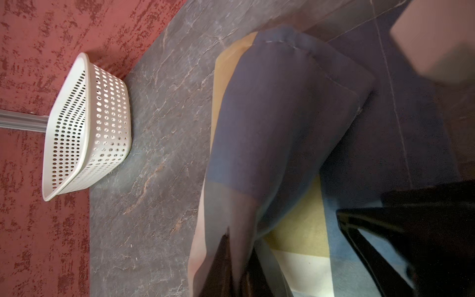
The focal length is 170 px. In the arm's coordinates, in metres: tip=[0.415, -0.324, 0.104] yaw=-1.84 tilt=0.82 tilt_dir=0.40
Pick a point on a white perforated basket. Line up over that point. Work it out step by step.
White perforated basket: pixel (88, 141)
Going straight down, the gripper lands at: (285, 211)
Offset right in the picture: about -0.304 m
Offset up in the picture: about 0.084 m
Picture right, in the arm's axes = (cos(yaw), sin(yaw)) = (cos(-1.84), sin(-1.84)) = (-0.266, -0.964)
Picture up, in the arm's axes = (-sin(yaw), cos(yaw)) = (0.964, -0.266)
Move = offset right * picture right + offset up * picture up = -0.304 * (-0.266, -0.964) + 0.084 * (0.964, -0.266) = (0.162, 0.271) m
Goal = tip + move = (0.415, -0.324) + (0.162, 0.271) = (0.577, -0.053) m
Distance to move = sqrt(0.162^2 + 0.271^2) = 0.316 m
Lined up to begin with (within 0.02 m)? 0.316 >= 0.02, so no
